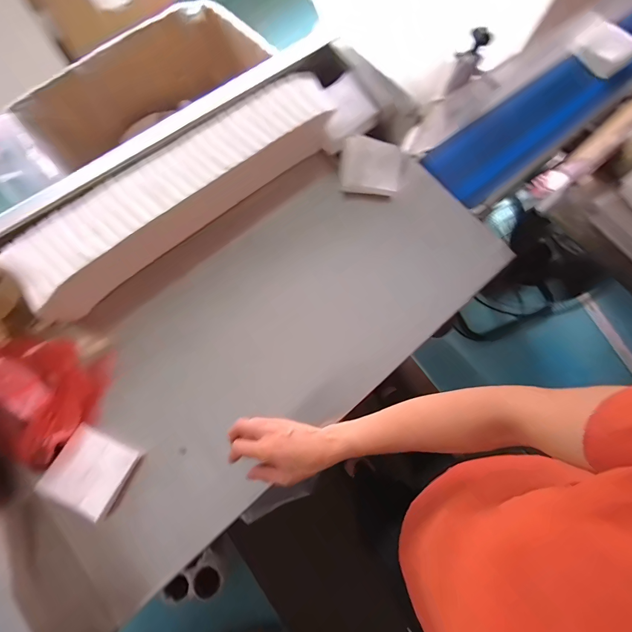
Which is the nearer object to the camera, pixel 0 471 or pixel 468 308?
pixel 0 471

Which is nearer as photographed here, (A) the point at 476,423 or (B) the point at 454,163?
(A) the point at 476,423

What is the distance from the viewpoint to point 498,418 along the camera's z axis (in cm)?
34.3

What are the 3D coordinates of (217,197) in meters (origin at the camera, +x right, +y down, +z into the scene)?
(-0.167, -0.200, 0.553)

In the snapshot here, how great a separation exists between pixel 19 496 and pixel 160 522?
0.200m

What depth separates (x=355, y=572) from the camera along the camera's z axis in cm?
103.0

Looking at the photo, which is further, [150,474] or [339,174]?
[339,174]

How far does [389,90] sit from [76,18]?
1.420m

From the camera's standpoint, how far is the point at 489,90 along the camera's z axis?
0.659 meters

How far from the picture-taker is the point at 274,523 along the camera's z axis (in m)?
1.091

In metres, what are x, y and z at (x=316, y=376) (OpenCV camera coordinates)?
(0.001, 0.109, 0.591)

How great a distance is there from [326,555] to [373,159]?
3.773 feet

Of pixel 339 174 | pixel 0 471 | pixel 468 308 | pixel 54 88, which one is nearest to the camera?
pixel 0 471

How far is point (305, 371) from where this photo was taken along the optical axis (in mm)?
592

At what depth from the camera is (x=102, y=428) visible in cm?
47.0

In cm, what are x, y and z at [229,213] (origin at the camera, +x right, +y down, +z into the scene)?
(-15.1, -17.9, 56.8)

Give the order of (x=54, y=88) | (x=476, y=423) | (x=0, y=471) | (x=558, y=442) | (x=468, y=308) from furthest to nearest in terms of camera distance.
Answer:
(x=468, y=308) → (x=54, y=88) → (x=0, y=471) → (x=476, y=423) → (x=558, y=442)

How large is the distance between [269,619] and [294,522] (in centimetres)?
28.7

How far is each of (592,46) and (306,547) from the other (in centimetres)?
156.0

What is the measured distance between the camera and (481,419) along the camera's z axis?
35.5 cm

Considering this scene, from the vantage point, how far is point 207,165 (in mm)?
505

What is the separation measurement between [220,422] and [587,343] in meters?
1.667

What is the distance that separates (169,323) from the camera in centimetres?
54.1
